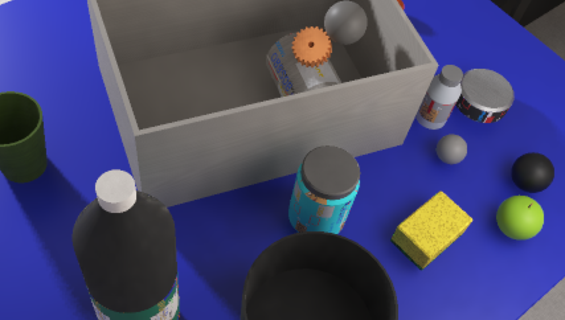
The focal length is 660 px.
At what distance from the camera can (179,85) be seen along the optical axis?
3.167 ft

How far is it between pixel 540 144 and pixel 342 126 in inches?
13.30

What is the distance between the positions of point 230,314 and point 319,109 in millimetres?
269

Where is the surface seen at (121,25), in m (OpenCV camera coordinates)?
(-0.224, -0.186, 0.914)

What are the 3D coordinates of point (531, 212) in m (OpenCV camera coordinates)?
(0.322, 0.068, 0.847)

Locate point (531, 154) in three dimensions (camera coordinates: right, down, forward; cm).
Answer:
(34.4, -0.8, 90.6)

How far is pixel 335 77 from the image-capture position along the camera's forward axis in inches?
35.66

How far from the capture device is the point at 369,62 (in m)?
0.975

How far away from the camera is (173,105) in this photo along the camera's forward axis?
94.4 cm

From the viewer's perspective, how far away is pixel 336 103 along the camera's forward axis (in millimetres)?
800

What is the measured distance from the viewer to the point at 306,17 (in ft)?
3.423

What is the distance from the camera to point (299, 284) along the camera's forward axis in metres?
0.809

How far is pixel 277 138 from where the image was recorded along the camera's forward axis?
81.4 centimetres

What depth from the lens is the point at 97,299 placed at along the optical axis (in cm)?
60.6
